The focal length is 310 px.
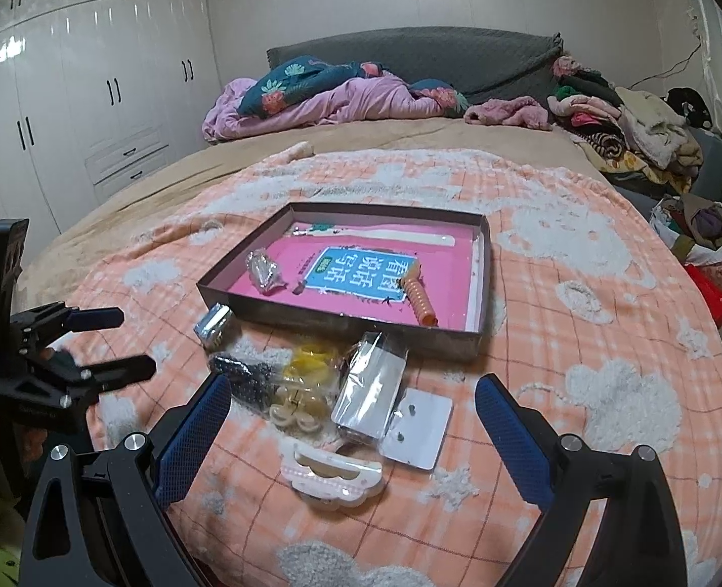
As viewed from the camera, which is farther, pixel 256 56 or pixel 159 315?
pixel 256 56

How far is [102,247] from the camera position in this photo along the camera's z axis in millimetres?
578

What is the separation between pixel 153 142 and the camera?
1884mm

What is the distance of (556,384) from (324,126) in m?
1.526

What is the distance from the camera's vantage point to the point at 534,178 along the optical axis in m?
0.606

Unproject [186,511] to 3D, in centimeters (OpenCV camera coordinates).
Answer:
(-14.6, 18.6, 18.3)

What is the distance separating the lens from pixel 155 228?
0.528 m

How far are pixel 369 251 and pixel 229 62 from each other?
3.000 metres

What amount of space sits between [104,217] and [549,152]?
1.555 metres

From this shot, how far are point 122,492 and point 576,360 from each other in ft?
1.031

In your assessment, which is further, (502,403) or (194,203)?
(194,203)

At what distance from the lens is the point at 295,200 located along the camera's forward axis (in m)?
0.565

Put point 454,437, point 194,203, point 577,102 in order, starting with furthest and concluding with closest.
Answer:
point 577,102, point 194,203, point 454,437

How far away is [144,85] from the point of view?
1.590 metres

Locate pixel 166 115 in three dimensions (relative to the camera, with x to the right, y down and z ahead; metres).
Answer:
(-1.624, -1.496, 1.904)

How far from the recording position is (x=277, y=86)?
1.317m

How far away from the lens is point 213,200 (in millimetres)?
662

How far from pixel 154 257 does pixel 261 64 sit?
2.567 metres

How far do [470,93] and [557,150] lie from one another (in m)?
1.072

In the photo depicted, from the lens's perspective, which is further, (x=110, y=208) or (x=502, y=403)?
(x=110, y=208)

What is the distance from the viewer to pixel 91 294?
0.399 meters

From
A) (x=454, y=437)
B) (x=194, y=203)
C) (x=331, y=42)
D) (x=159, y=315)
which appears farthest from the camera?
(x=331, y=42)

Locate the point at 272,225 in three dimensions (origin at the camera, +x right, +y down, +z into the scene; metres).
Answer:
(-0.132, -0.102, 0.445)
